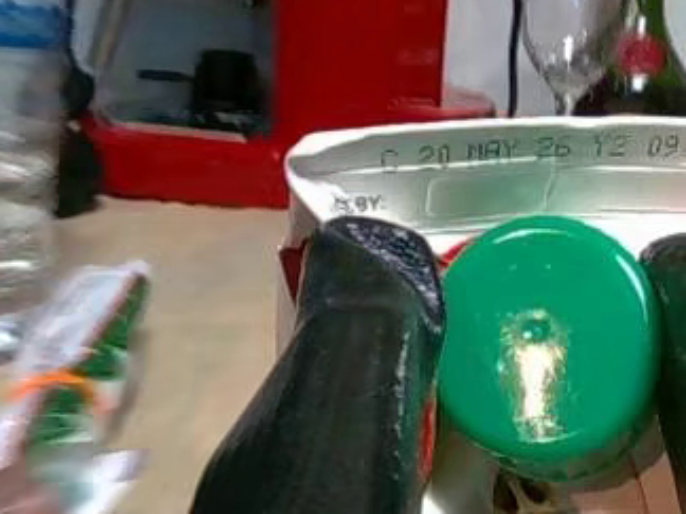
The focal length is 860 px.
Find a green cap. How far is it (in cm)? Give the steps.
Position in the image: (547, 364)
Edge pixels: (540, 479), (558, 219)
Size in the image = sqrt((558 - 540)^2 + (479 - 219)^2) = 261 px
Real size: about 2.8 cm
Distance from the camera = focal length * real size / size in the image = 860 * 2.8 / 261 = 9.2 cm
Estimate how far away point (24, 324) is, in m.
0.271
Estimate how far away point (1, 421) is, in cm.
19.3
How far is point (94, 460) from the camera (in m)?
0.194
